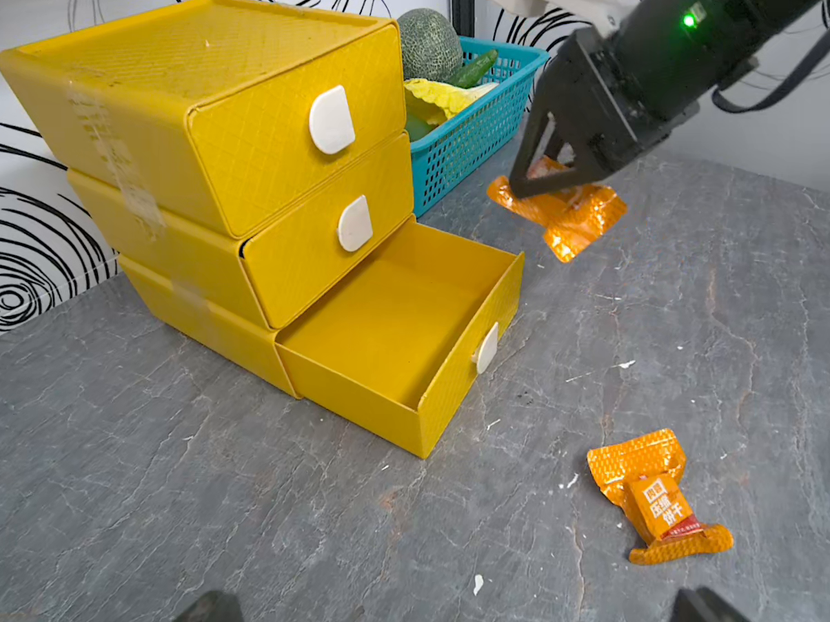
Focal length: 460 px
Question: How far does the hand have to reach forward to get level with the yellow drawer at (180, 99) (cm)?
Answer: 21.1

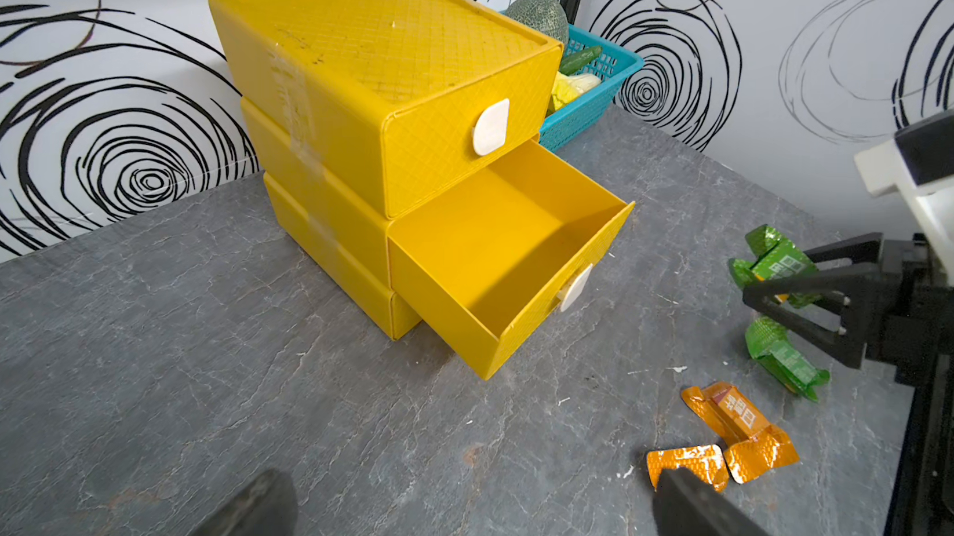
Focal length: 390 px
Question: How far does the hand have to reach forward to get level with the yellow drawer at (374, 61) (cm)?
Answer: 22.7

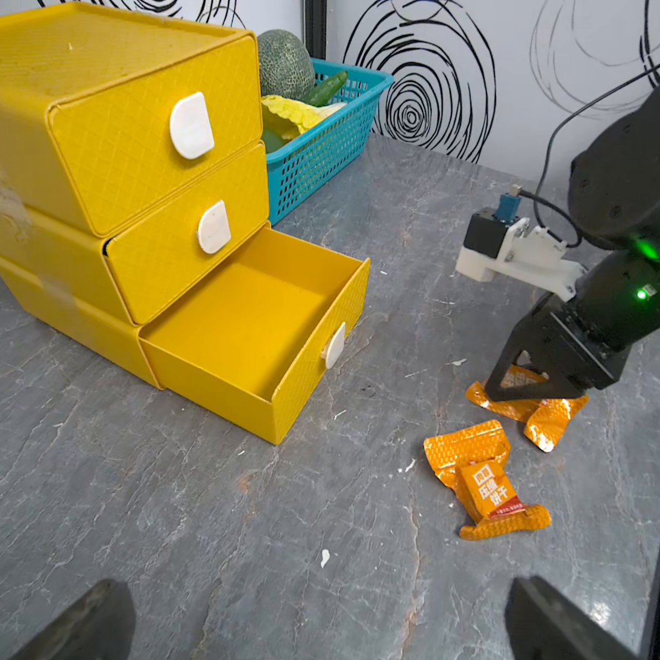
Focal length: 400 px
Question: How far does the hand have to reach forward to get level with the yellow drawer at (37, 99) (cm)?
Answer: 19.3

